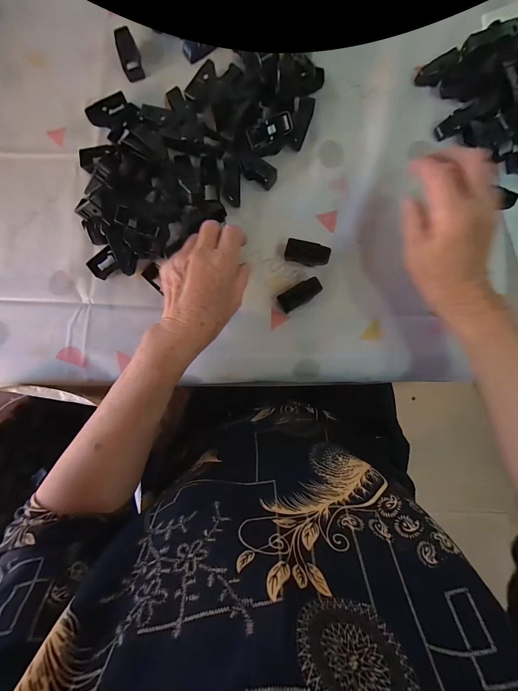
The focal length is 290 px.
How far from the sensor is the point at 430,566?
0.206 metres

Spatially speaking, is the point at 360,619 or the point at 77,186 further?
the point at 77,186

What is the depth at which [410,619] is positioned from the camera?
17.8 centimetres

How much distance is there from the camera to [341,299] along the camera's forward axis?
350 mm

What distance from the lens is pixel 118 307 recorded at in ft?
1.175

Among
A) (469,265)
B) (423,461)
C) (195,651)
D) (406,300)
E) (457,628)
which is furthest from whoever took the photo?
(423,461)

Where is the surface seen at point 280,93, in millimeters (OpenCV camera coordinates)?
(23, -276, 319)

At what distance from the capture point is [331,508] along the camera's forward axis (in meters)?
0.251

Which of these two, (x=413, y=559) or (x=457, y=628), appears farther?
(x=413, y=559)

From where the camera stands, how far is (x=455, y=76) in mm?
322

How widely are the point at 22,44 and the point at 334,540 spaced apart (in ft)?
2.112

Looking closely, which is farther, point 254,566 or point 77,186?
point 77,186

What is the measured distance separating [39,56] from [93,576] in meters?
0.564

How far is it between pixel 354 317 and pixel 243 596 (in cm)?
28.3

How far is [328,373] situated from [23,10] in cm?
58.1

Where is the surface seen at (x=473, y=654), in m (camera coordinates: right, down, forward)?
(0.121, 0.175, 0.164)

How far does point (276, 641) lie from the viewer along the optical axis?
0.495 feet

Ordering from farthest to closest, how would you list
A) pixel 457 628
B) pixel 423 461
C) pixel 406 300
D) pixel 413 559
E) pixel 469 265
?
pixel 423 461 > pixel 406 300 > pixel 469 265 > pixel 413 559 > pixel 457 628

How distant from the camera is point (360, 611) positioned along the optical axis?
0.579 feet

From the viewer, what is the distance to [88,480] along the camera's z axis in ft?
0.826

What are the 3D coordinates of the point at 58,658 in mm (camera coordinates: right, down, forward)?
(-109, 169, 157)

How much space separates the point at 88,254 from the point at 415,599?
17.74 inches

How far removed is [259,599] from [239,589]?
14 millimetres
